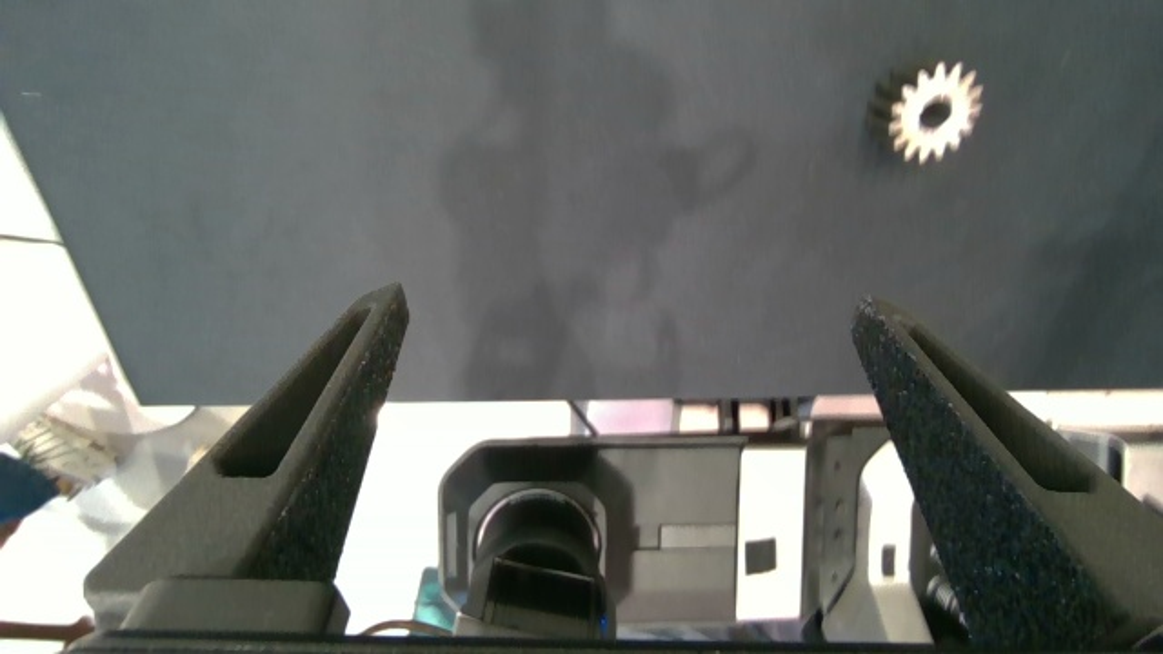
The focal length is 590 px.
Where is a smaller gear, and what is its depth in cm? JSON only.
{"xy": [927, 106], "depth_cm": 28.1}
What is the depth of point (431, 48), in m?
0.272
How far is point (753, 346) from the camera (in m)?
0.362
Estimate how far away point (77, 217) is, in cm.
30.8
